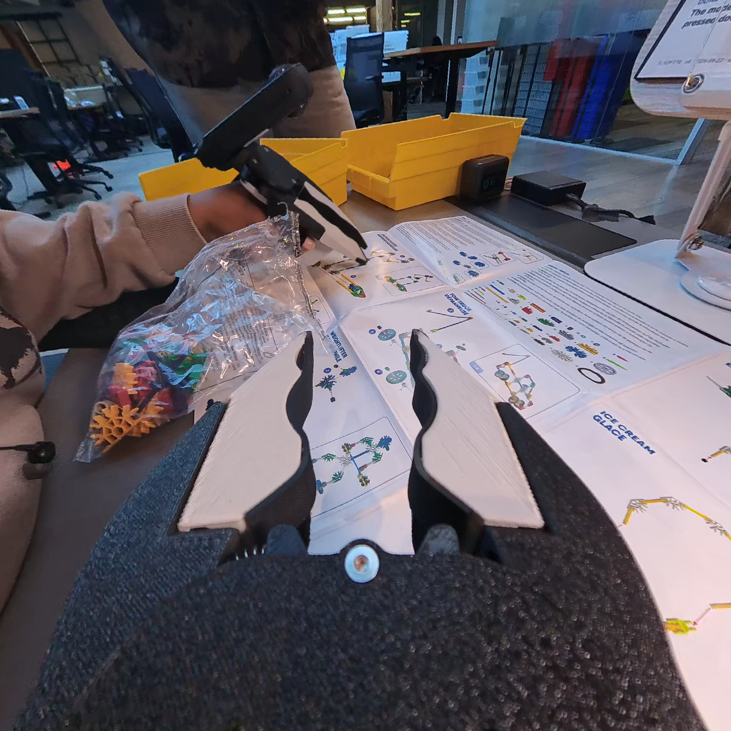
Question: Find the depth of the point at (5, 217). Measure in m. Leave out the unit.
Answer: 0.296

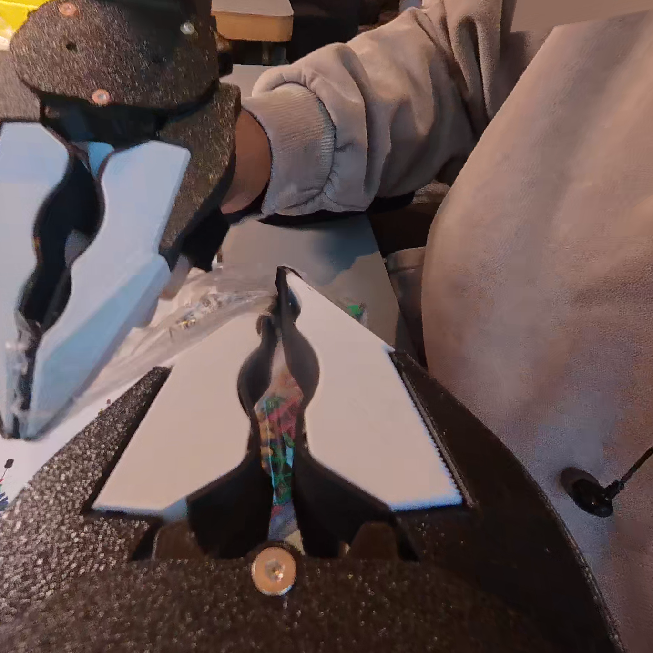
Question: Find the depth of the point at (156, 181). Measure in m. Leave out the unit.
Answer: 0.121

